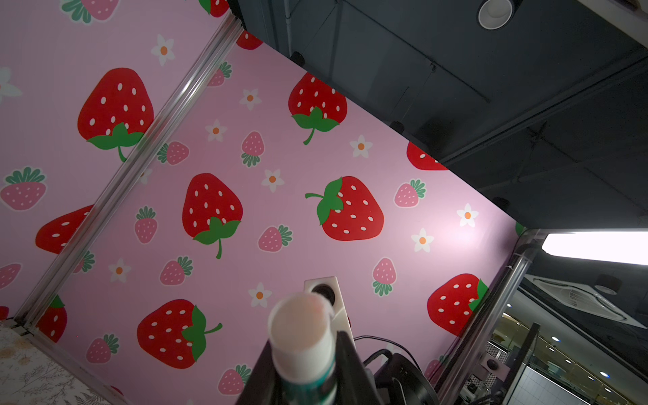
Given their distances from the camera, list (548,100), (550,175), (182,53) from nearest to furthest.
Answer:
(182,53) → (548,100) → (550,175)

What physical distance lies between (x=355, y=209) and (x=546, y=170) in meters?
2.707

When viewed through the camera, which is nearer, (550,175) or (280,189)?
(280,189)

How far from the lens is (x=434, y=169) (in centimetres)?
63.5

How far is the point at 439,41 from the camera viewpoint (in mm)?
2163

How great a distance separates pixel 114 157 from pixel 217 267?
1.213 feet

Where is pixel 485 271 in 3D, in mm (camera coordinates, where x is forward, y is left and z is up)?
(627, -470, -159)

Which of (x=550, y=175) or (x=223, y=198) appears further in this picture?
(x=550, y=175)

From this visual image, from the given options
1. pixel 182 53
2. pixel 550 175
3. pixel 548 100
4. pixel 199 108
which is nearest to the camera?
pixel 182 53

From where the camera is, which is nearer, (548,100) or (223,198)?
(223,198)

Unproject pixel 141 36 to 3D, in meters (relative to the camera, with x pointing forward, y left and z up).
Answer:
(0.493, 0.380, 0.355)

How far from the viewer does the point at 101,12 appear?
0.423m

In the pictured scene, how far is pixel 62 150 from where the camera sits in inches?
18.98

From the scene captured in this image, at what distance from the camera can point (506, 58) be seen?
75.20 inches

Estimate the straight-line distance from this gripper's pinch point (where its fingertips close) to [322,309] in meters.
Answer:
0.038

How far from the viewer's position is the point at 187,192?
62.9cm

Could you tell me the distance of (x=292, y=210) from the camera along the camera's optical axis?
2.052 feet

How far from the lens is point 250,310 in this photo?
0.604 m

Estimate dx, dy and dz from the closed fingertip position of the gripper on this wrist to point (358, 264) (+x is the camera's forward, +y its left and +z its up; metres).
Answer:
(0.520, -0.114, -0.088)

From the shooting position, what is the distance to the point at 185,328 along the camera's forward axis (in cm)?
59.9

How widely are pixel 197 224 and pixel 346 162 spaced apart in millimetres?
439

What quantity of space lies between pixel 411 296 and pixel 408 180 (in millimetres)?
297

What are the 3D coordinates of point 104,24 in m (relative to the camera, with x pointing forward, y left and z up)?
(0.436, 0.406, 0.336)

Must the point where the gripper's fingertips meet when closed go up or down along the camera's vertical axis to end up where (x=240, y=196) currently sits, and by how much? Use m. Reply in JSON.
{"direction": "up", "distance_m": 0.085}

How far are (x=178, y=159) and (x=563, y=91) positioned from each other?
2600 mm

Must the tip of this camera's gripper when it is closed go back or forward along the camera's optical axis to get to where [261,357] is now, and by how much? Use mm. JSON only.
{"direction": "back", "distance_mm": 19}

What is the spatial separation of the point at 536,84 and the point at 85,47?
2.822 metres
